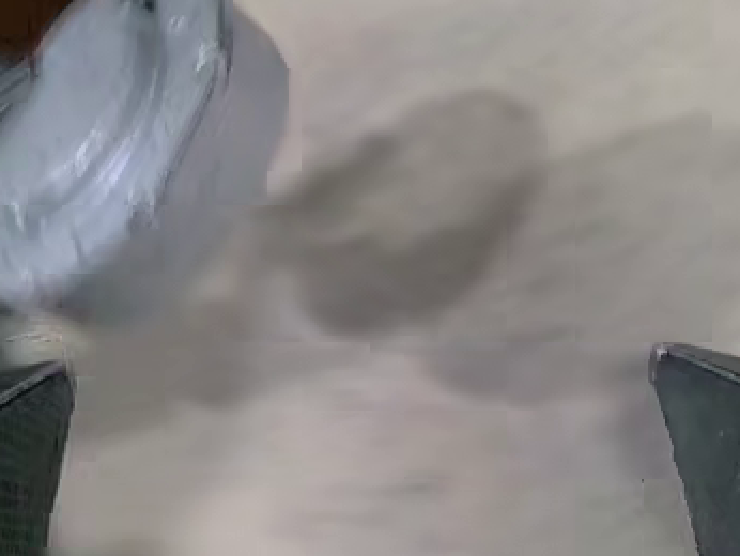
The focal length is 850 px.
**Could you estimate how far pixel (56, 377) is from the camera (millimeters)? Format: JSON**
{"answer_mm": 95}

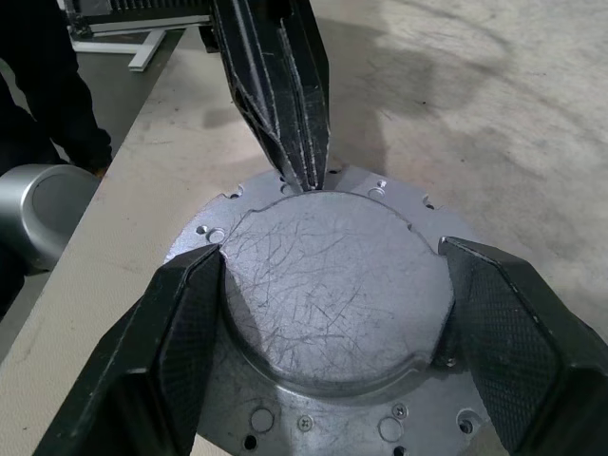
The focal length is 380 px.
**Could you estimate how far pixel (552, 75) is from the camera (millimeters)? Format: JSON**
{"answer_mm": 202}

